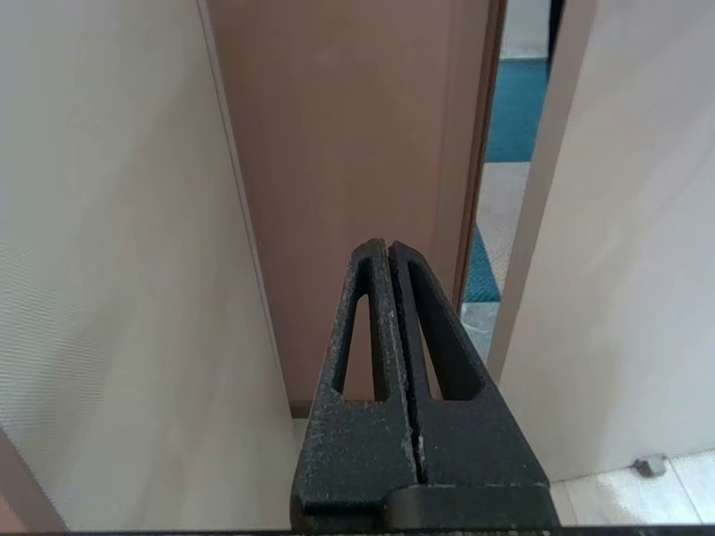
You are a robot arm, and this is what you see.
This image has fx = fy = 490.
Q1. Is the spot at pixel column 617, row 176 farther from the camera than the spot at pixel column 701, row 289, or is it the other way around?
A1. spot at pixel column 701, row 289

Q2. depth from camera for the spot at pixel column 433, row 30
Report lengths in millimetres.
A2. 492

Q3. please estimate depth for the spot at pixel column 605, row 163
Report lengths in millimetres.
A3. 514

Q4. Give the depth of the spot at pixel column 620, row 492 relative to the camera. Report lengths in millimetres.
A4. 828

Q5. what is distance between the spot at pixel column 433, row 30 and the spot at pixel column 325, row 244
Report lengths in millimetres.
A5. 309

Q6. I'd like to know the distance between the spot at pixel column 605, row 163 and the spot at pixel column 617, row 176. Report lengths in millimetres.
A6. 23

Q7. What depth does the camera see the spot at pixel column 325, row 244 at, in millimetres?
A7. 687

